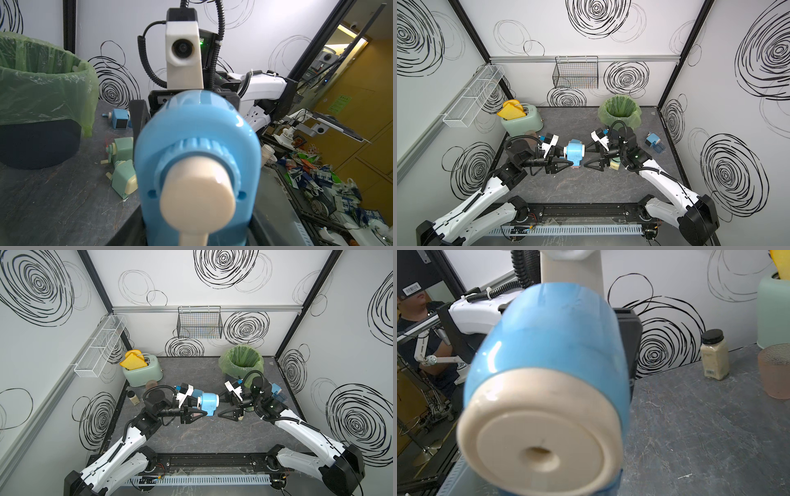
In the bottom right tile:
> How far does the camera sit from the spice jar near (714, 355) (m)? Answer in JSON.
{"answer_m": 0.546}
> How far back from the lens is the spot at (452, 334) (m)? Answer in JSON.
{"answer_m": 0.432}
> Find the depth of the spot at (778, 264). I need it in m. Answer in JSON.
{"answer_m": 0.516}
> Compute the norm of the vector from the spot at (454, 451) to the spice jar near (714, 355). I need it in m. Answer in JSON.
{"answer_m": 0.853}
